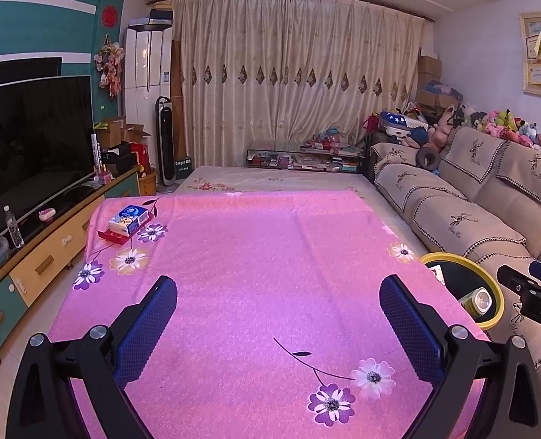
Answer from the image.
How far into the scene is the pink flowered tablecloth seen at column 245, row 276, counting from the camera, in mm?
353
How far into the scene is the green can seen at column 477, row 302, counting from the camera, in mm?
326
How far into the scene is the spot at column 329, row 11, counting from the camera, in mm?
2052
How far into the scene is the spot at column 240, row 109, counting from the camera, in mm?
2705
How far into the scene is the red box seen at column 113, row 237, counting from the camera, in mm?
394
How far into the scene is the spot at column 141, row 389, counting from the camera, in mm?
183
